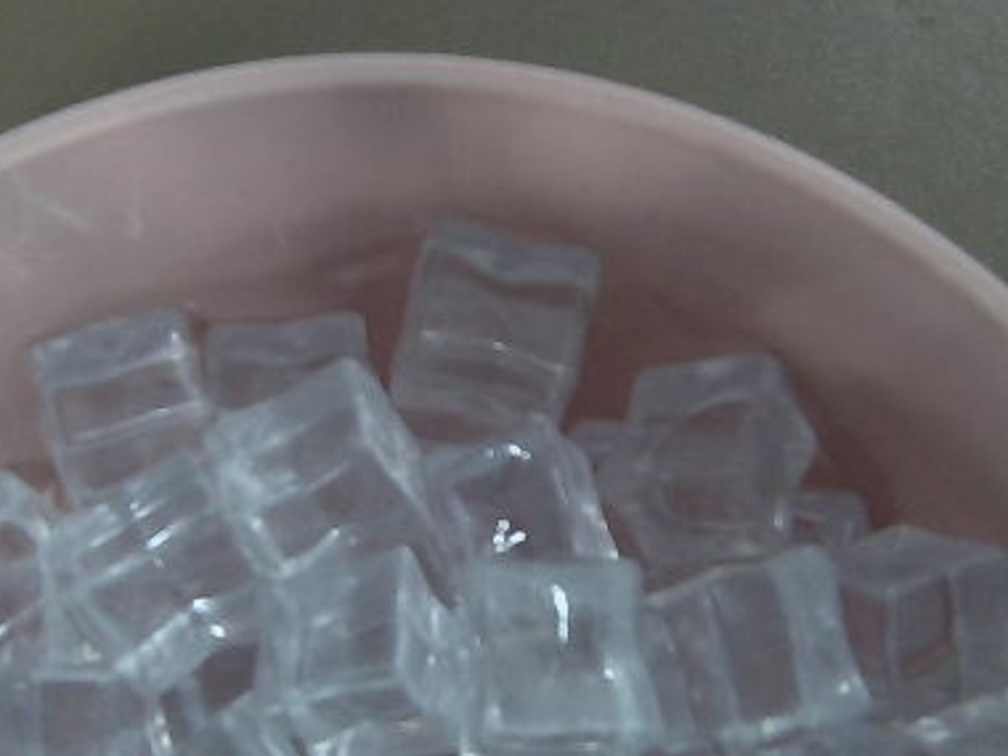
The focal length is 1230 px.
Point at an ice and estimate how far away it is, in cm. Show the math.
Position in the image: (500, 303)
Opposite edges: (469, 438), (514, 239)
Apparent size = √((514 - 469)² + (438 - 239)²) = 204 px
Physical size ≈ 2.8 cm
Depth = focal length · physical size / apparent size = 1230 · 2.8 / 204 = 16.9 cm
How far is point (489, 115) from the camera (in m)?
0.141
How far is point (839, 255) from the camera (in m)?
0.142
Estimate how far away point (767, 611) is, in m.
0.161
